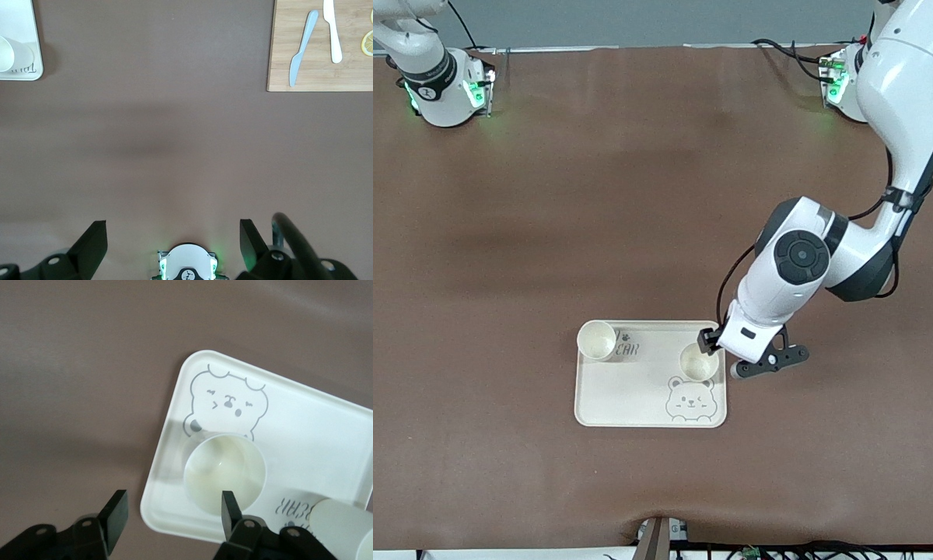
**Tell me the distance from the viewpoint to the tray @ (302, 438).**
roughly 0.295 m

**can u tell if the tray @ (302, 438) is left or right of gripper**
right

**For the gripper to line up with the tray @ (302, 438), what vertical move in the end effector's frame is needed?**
up: 0.030 m

